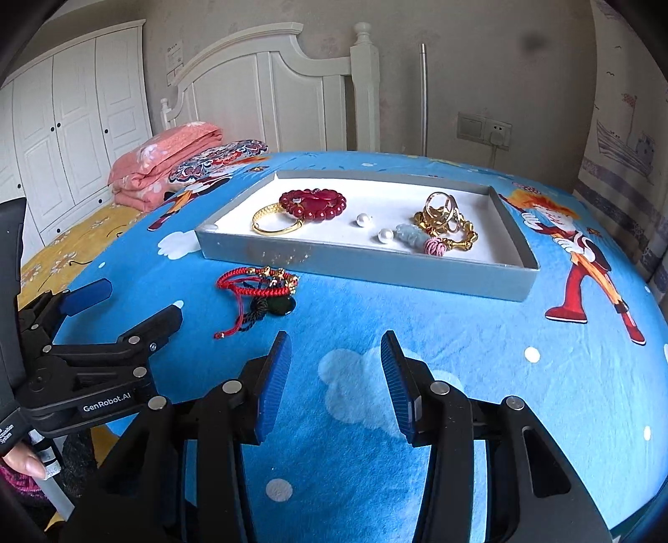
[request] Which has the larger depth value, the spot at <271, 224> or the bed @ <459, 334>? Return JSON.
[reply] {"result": "spot at <271, 224>"}
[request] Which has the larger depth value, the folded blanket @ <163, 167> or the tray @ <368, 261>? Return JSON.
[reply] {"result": "folded blanket"}
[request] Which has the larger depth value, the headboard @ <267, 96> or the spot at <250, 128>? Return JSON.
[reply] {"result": "spot at <250, 128>"}
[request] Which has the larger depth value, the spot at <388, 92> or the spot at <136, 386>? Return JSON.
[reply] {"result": "spot at <388, 92>"}
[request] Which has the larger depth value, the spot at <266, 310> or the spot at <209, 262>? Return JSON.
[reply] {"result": "spot at <209, 262>"}
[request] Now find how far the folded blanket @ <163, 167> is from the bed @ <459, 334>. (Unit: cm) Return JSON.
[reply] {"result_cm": 121.3}
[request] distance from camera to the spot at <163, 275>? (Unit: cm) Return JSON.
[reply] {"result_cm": 22.3}
